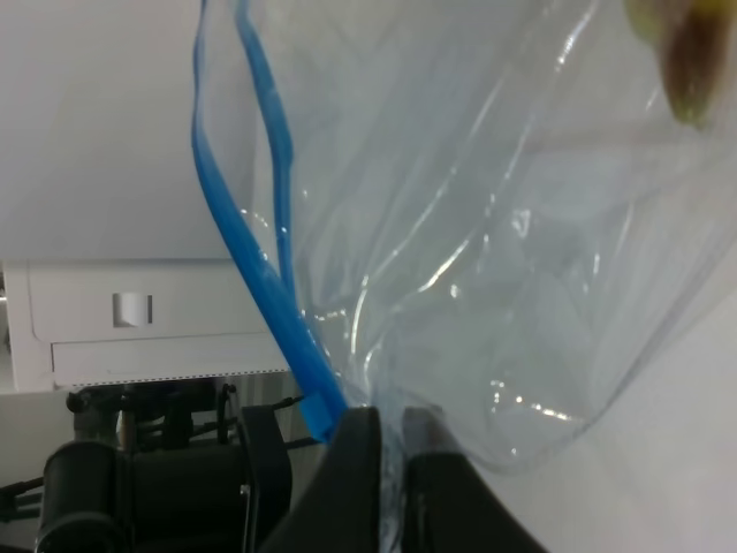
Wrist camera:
Looking at this photo, what's the depth of the surface at column 38, row 331? No need to be exact. Answer in a sentence.
=> By my estimate, the surface at column 38, row 331 is 75 cm from the camera.
For this image, is the camera closer to the surface at column 576, row 483 or not, when compared with the surface at column 194, row 315?
=> yes
Say which is nearer to the lens: the surface at column 39, row 298 or the surface at column 75, row 54. Answer in a sentence.
=> Comparing how far the surface at column 39, row 298 and the surface at column 75, row 54 are from the camera, the nearer is the surface at column 75, row 54.
What is the depth value of the surface at column 52, row 214? No need to be exact. Answer in a sentence.
=> The surface at column 52, row 214 is at a depth of 64 cm.
Give me the depth of the surface at column 172, row 226. No need to be exact. Answer in a sentence.
=> In this image, the depth of the surface at column 172, row 226 is roughly 66 cm.
What is the Euclidean distance between the surface at column 75, row 54 and the surface at column 194, row 315? No need to be exact. Answer in a sentence.
=> The surface at column 75, row 54 and the surface at column 194, row 315 sit about 31 cm from each other.
